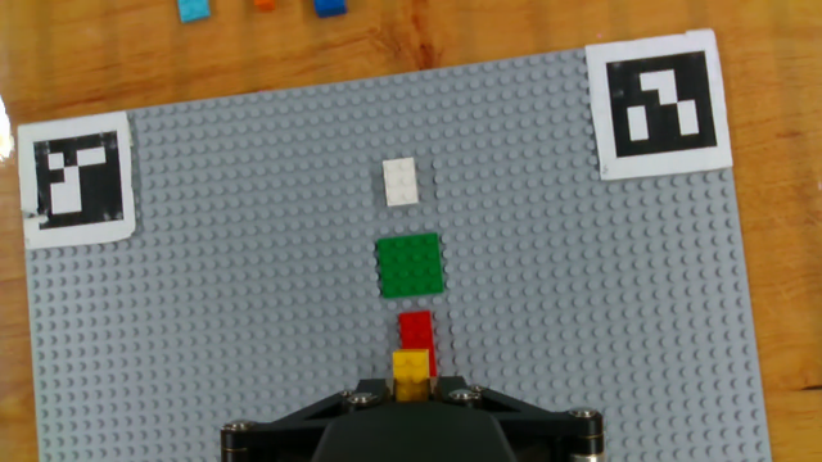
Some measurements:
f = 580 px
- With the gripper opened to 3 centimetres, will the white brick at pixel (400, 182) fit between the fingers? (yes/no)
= yes
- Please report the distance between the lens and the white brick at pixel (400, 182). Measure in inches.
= 12
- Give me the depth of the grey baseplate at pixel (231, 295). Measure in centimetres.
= 31
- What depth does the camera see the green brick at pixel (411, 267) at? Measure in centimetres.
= 30
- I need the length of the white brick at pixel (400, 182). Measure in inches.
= 1
